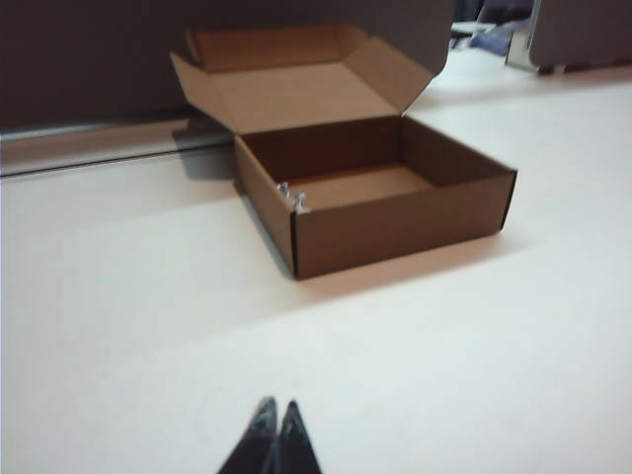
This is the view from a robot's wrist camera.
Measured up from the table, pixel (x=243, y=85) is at 7.5 centimeters.
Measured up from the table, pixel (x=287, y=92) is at 7.0 centimeters.
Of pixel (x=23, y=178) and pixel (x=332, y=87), pixel (x=23, y=178) is lower.
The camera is 22.1 centimeters above the table.
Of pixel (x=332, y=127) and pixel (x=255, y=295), pixel (x=255, y=295) is lower.
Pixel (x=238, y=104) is 6.7 centimeters above the table.
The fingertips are 13.8 centimeters off the table.
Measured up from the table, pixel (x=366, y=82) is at 7.2 centimeters.
